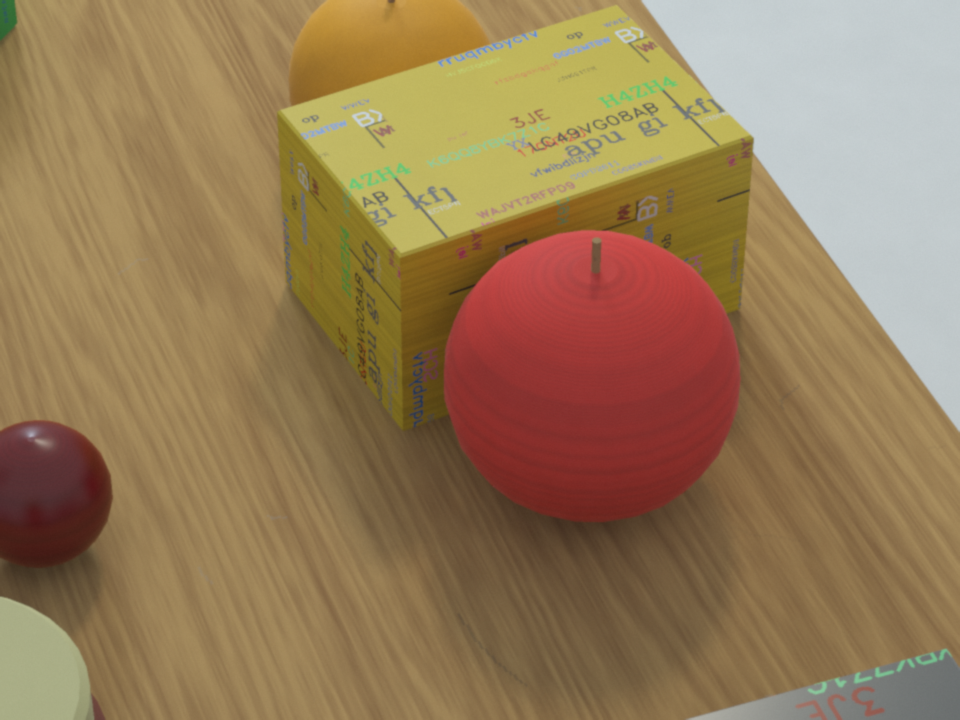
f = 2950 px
Q1. Camera distance of point x=619, y=163? [inches]
A1. 32.8

Q2. For this image, determine the depth of the box @ x=498, y=185. [inches]
A2. 32.5

Q3. How much distance separates the camera from the ball @ x=50, y=493? [inches]
A3. 30.6

Q4. Depth to point x=637, y=104, please. [inches]
A4. 33.6

